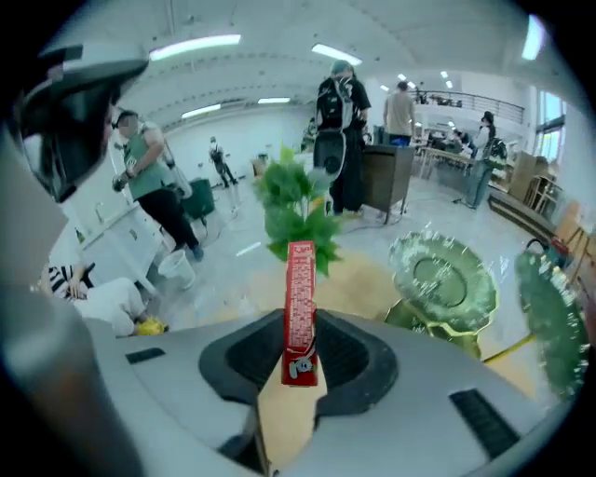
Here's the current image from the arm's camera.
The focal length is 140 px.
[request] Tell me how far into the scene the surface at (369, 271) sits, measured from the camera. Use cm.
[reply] 91.8
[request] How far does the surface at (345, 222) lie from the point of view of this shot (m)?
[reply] 1.471
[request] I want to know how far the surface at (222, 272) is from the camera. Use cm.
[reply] 115.4
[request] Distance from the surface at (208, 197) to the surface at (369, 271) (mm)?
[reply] 2843
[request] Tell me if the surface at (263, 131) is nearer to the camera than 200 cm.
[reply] No
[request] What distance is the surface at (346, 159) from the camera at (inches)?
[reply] 44.5
